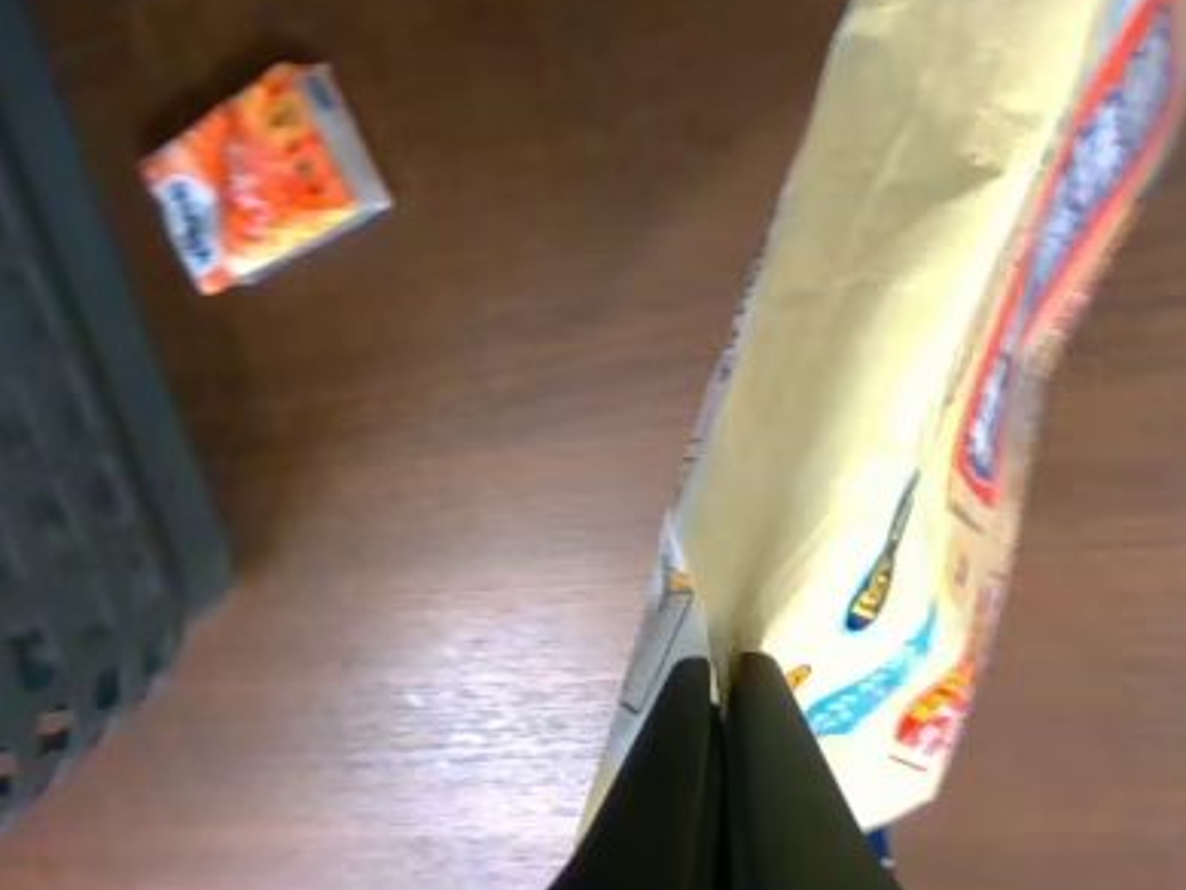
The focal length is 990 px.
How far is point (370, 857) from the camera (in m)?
0.442
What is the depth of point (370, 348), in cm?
36.4
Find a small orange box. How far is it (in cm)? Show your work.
Pixel: (260, 178)
Endpoints: (221, 103), (301, 250)
Apparent size = sqrt((301 - 221)^2 + (250 - 103)^2) = 167 px
Real size: about 5.5 cm
Depth = focal length * real size / apparent size = 990 * 5.5 / 167 = 32.6 cm
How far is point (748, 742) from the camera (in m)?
0.075
